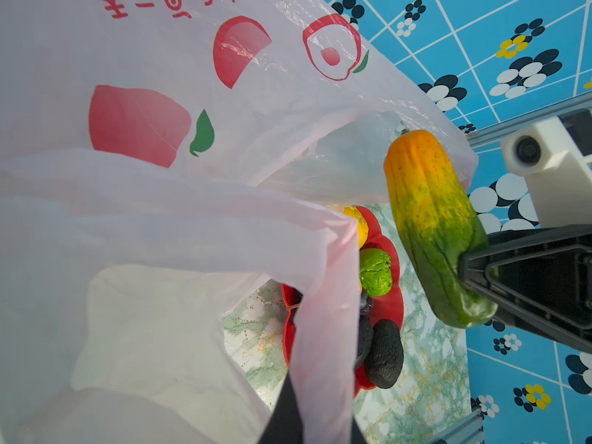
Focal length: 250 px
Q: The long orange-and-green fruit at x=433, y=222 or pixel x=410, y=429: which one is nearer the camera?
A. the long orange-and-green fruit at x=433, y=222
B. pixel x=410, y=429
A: A.
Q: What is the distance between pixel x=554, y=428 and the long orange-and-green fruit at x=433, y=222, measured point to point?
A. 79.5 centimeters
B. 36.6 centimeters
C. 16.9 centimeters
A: A.
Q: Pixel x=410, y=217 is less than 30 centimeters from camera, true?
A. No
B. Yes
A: B.
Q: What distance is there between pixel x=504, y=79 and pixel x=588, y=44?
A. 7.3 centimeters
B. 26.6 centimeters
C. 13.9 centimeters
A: C.
